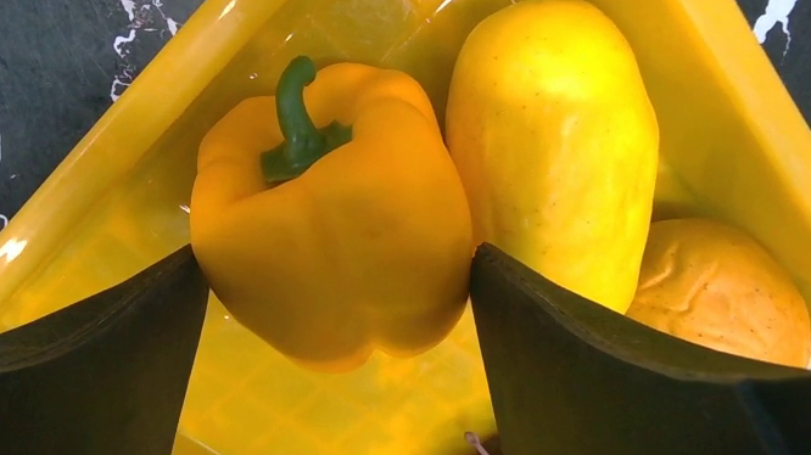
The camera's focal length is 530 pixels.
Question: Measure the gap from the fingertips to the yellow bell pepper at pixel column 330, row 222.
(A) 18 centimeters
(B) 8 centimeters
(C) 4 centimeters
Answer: C

